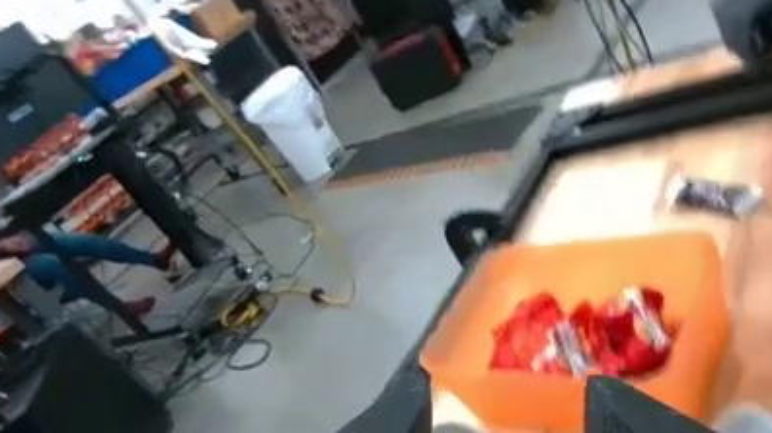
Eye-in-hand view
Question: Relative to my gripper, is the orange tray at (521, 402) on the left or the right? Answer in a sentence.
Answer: From the hand's current position, the orange tray at (521, 402) is to the right.

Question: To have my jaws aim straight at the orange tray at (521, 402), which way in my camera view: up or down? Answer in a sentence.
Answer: Judging by the wrist camera, the tool tip reaches alignment with the orange tray at (521, 402) by moving down.

